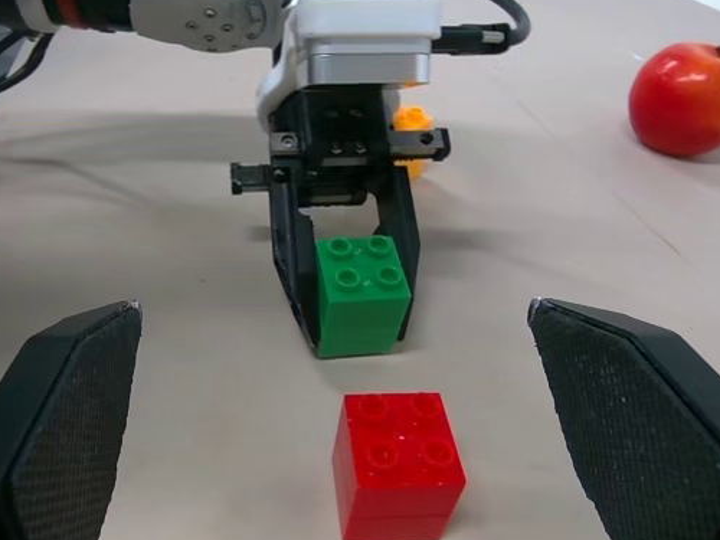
The breadth of the green cube seen at <365, 294> is about 3.3 cm.
Relative to the camera, the green cube seen at <365, 294> sits at a depth of 21.0 cm.
